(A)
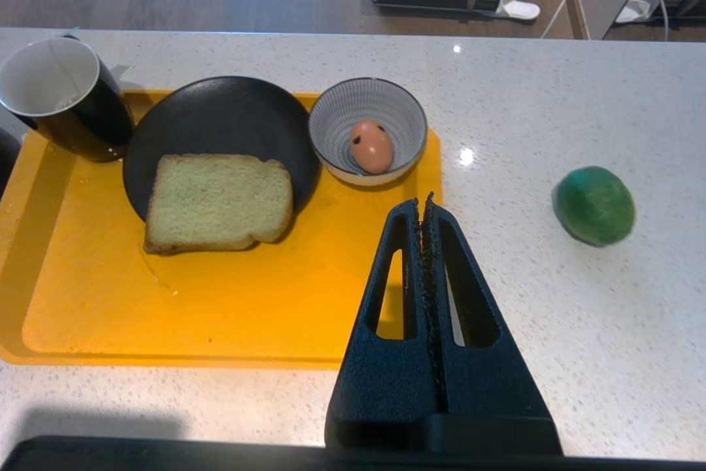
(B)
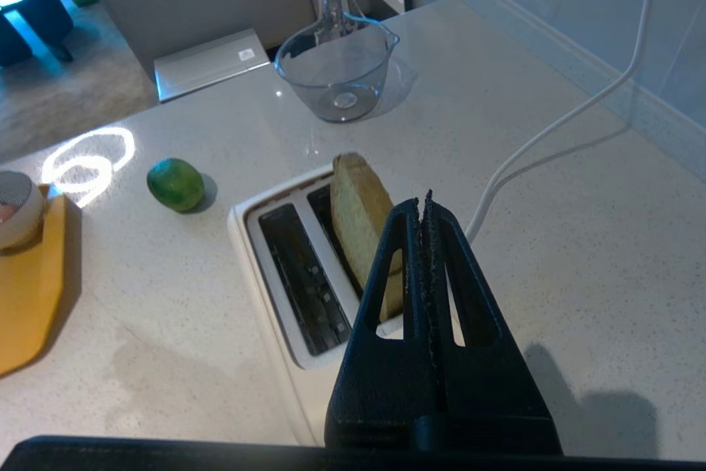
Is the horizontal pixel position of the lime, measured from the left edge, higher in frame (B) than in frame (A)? No.
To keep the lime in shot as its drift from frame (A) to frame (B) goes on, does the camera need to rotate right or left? Left.
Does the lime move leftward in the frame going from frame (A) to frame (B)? Yes.
